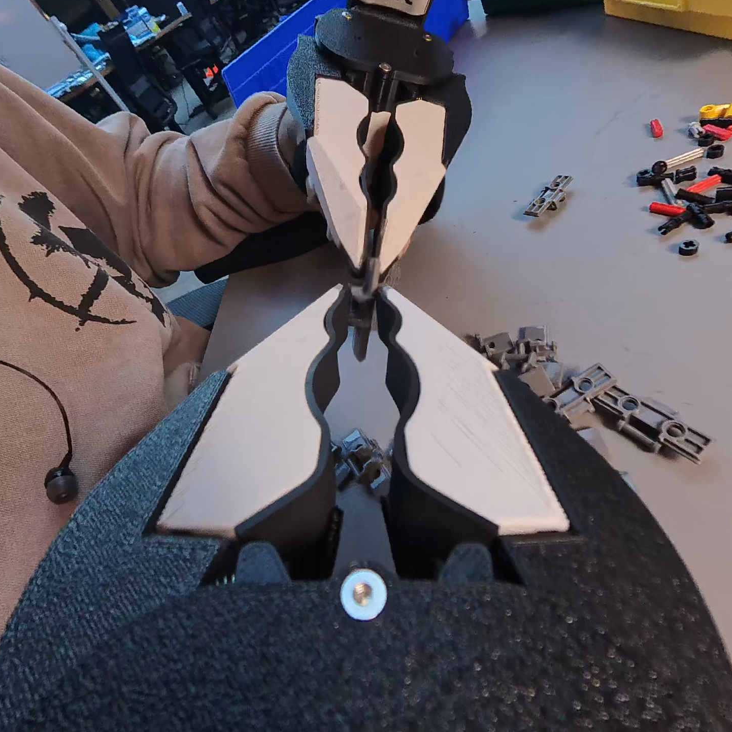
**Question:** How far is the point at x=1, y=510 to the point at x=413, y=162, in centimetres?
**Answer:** ~24.0 centimetres

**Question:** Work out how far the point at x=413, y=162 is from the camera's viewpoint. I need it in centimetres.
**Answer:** ~17.1 centimetres

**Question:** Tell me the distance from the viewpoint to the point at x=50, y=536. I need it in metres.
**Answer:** ~0.201 metres

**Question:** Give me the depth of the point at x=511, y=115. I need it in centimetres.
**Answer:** ~32.7 centimetres

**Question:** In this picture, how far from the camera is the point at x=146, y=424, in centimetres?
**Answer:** ~23.8 centimetres

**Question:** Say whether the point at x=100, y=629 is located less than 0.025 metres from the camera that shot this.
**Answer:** no

